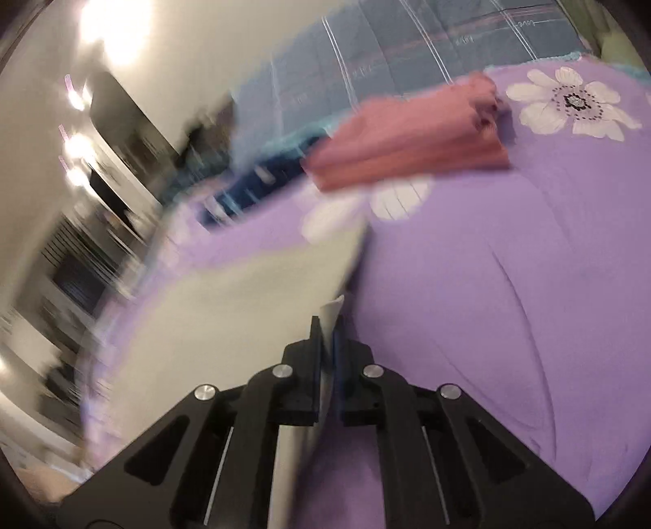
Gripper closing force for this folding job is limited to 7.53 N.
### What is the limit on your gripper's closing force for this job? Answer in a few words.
7.53 N

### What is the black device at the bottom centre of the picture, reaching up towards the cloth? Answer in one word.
Gripper

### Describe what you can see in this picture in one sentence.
A black two-fingered gripper is holding a pale beige cloth over a purple bed cover with white flowers, with a folded pink cloth and a dark blue cloth lying further back.

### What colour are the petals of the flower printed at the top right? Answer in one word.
White

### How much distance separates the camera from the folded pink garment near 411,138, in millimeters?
I'd say 194 millimetres.

